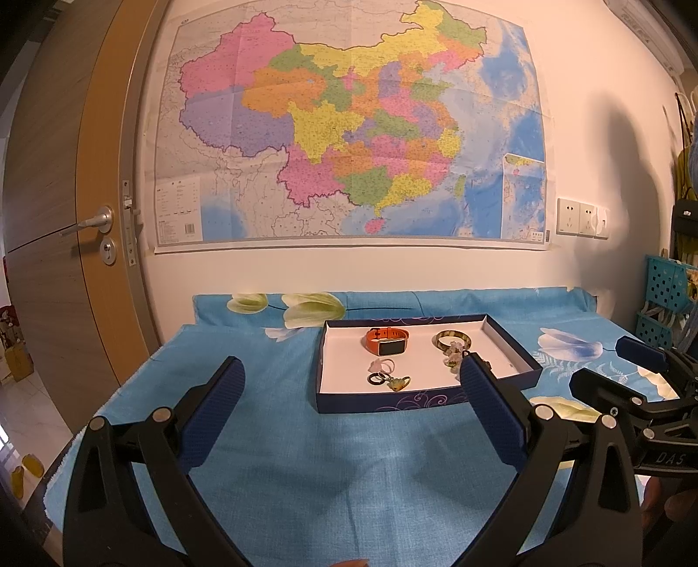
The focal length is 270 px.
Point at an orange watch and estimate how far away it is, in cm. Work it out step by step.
Location: (386, 341)
Opposite edges: (365, 341), (407, 341)
Apparent span = 407 - 365 = 42 px
Physical span ~ 6.3 cm
Depth = focal length * physical span / apparent span = 270 * 6.3 / 42 = 40.5 cm
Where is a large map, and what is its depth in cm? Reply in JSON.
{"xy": [306, 119], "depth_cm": 44.0}
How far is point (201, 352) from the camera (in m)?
0.380
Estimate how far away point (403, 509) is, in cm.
16.0
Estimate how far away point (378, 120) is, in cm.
44.0
